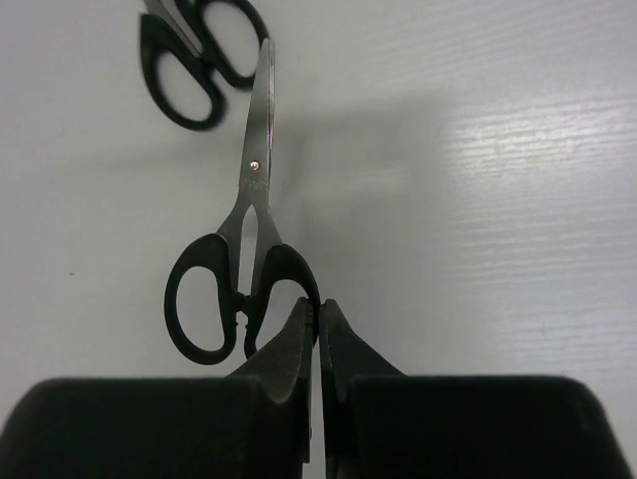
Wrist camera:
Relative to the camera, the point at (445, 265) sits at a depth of 18.8 cm.
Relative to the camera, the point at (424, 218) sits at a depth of 18.6 cm.
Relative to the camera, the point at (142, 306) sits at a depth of 23.2 cm.
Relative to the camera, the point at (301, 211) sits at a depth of 19.9 cm.
